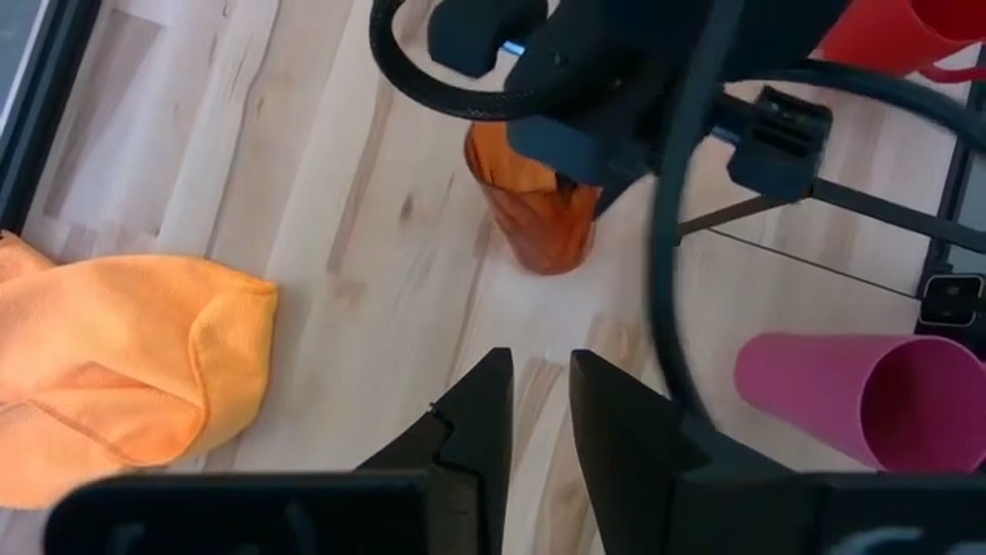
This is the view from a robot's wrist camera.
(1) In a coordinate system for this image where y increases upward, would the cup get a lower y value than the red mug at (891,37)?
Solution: yes
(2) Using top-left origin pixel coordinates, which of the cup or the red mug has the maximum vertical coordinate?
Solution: the cup
